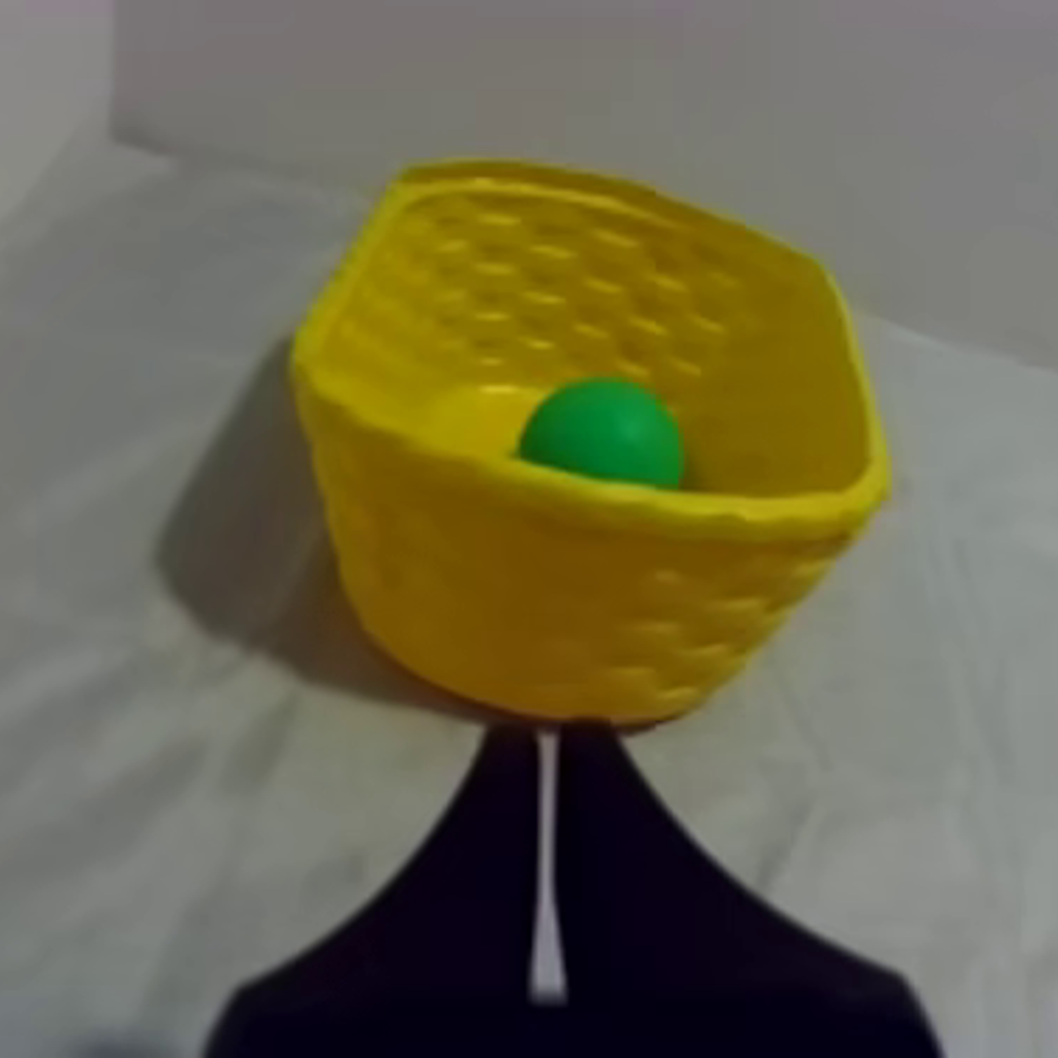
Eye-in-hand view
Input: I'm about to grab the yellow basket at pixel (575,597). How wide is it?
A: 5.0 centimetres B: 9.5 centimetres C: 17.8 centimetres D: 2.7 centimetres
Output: C: 17.8 centimetres
